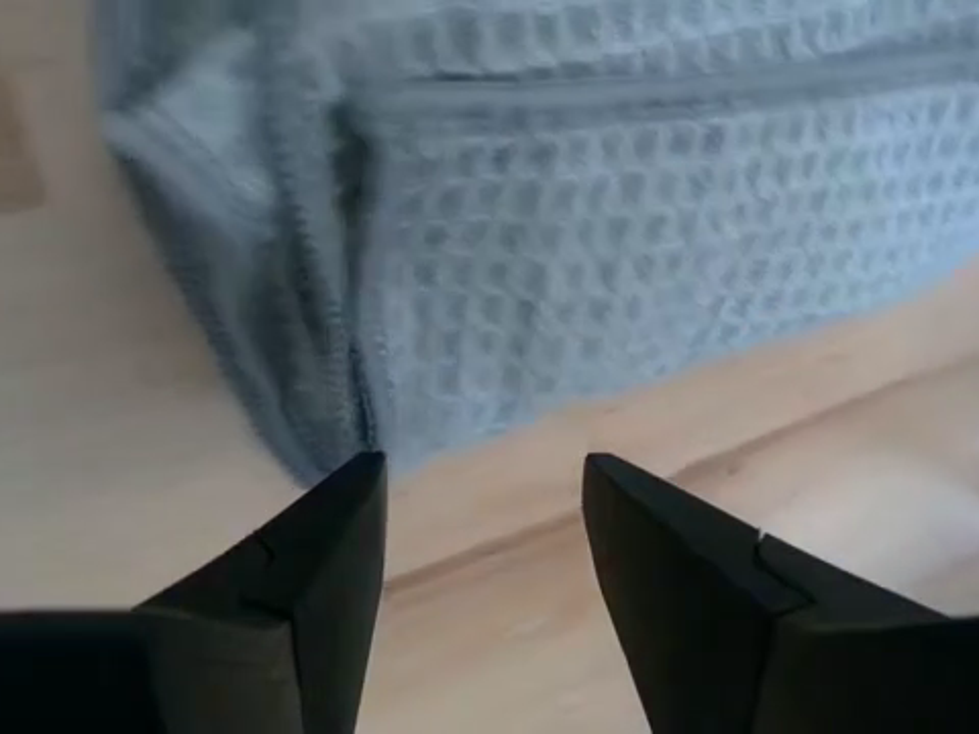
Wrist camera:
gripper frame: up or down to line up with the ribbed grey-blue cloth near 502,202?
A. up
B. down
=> A
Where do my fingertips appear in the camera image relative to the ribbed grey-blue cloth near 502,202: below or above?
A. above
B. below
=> B
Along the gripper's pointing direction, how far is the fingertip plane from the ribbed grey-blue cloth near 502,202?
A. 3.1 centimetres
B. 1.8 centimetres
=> B
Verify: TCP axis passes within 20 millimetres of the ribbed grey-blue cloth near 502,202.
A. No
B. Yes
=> A
